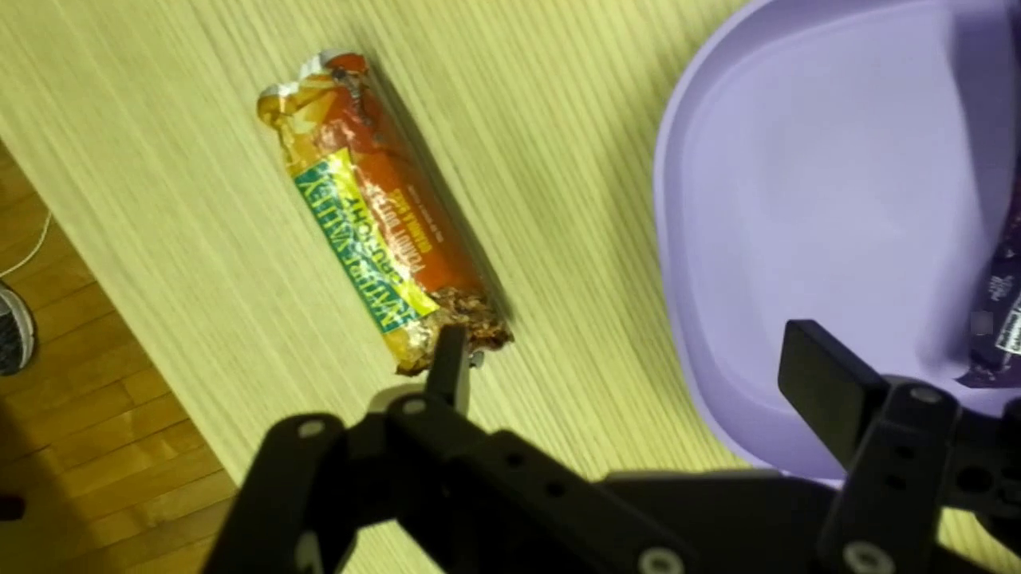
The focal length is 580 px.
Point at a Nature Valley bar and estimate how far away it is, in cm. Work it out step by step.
Position in the image: (371, 206)
Edges: (328, 244), (430, 189)
Span in the image = √((430 - 328)² + (244 - 189)²) = 116 px
Actual span ≈ 4.2 cm
Distance from the camera = focal length · actual span / span in the image = 580 · 4.2 / 116 = 21.0 cm
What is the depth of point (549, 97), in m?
0.220
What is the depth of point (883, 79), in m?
0.210
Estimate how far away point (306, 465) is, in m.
0.095
